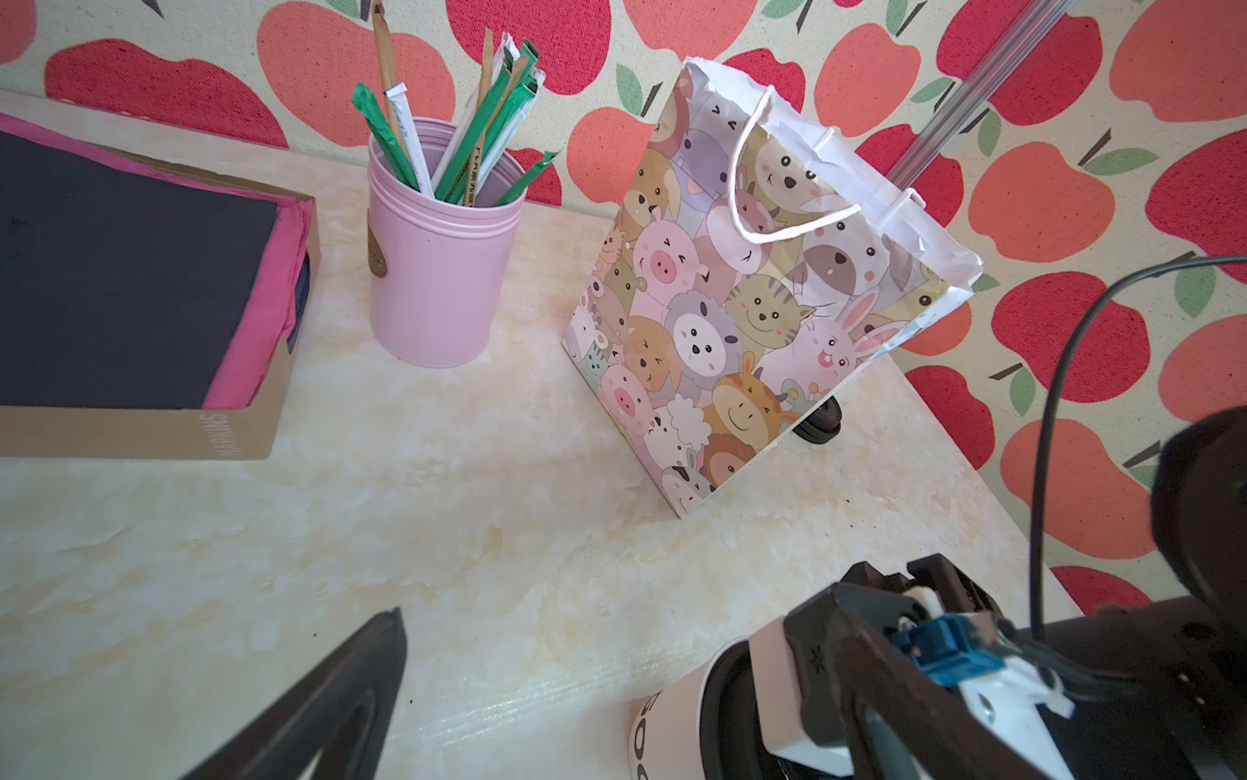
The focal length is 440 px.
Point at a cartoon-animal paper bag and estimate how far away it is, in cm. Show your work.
Position in the image: (773, 266)
Edges: (646, 149), (832, 391)
Apparent size = sqrt((832 - 646)**2 + (391 - 149)**2) = 305 px
Actual size ~ 20.7 cm
Distance from the camera = focal length * actual size / apparent size = 440 * 20.7 / 305 = 29.9 cm
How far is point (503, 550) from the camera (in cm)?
32.5
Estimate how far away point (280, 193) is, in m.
0.365
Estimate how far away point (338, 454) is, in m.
0.318
